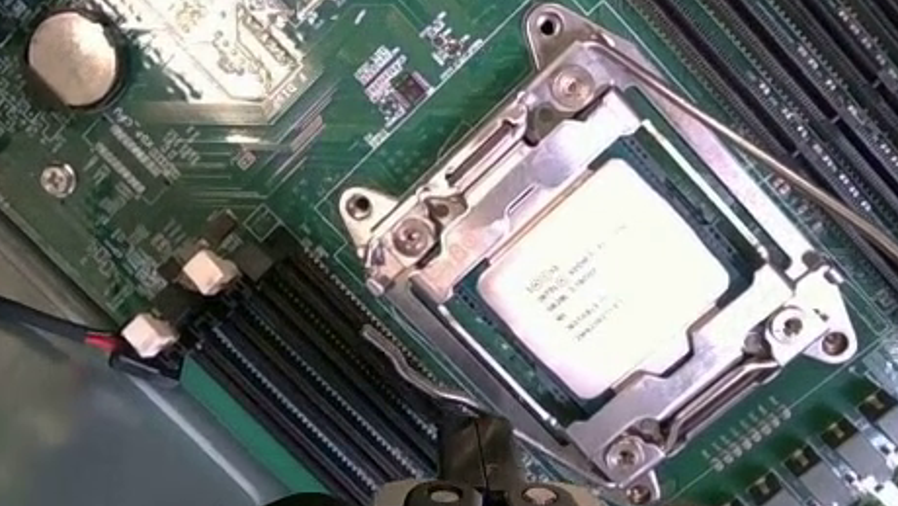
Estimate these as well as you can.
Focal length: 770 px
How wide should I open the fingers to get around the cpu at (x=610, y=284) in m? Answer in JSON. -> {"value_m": 0.043}
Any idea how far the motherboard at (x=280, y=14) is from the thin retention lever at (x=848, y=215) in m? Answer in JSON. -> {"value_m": 0.128}
